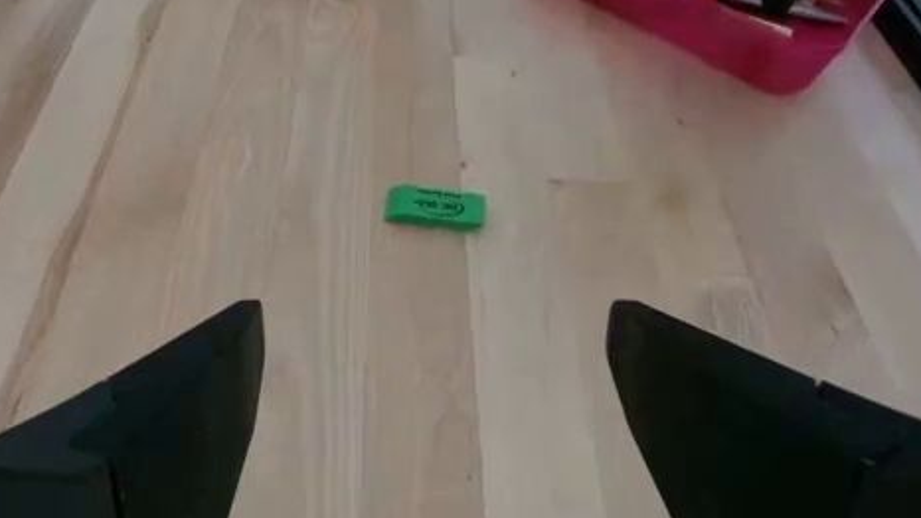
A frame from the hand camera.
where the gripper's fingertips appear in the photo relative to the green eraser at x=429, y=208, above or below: below
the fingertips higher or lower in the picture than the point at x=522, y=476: higher
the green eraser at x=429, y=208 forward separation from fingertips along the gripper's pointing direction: 20.5 cm
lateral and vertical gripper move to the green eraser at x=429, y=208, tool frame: 1.8 cm to the right, 5.4 cm down
